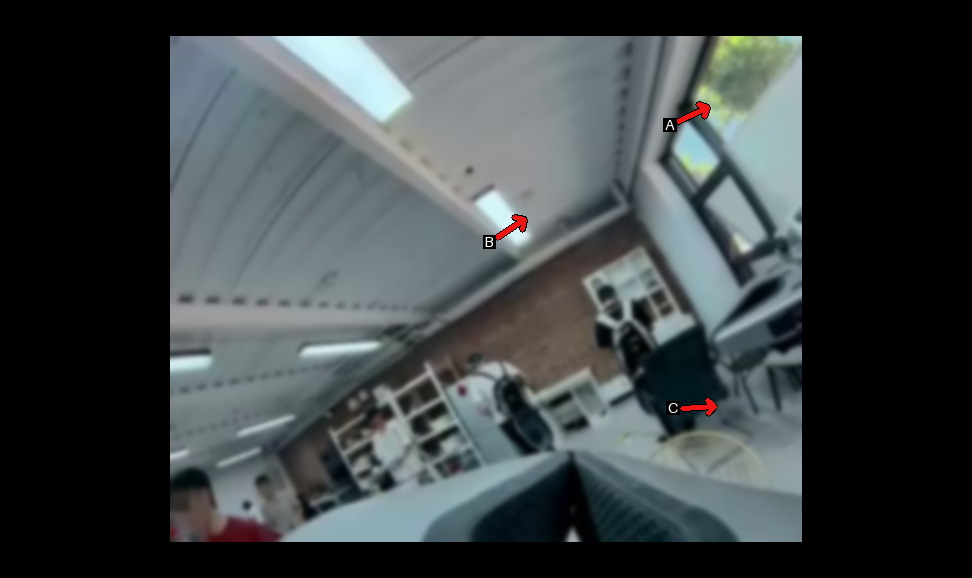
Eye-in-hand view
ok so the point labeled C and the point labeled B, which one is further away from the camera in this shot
the point labeled B
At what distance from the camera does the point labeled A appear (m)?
1.74 m
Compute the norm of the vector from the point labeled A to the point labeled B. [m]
2.64 m
